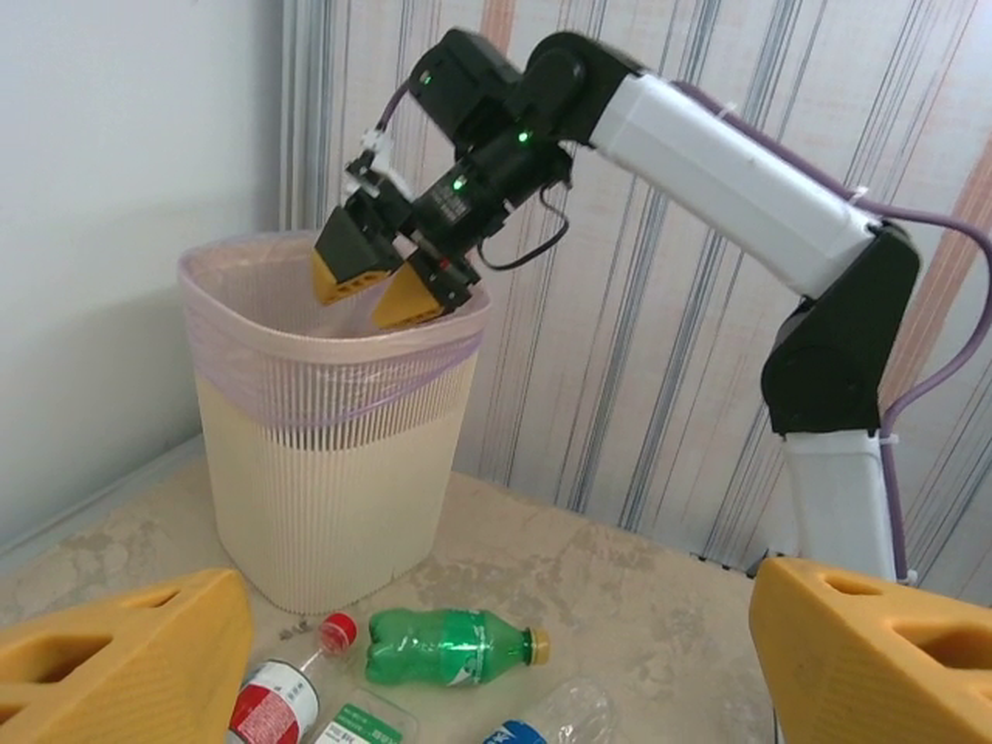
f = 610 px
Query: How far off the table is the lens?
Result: 0.478 metres.
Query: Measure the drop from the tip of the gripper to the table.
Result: 0.408 metres.
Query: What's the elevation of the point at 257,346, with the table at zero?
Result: 0.282 metres.
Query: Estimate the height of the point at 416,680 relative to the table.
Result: 0.017 metres.
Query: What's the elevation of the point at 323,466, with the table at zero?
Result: 0.180 metres.
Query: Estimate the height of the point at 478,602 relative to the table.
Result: 0.000 metres.
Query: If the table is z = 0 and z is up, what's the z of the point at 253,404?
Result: 0.225 metres.
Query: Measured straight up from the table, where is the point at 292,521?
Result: 0.117 metres.
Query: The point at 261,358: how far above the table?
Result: 0.273 metres.
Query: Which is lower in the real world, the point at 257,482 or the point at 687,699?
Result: The point at 687,699.
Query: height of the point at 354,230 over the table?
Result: 0.374 metres.
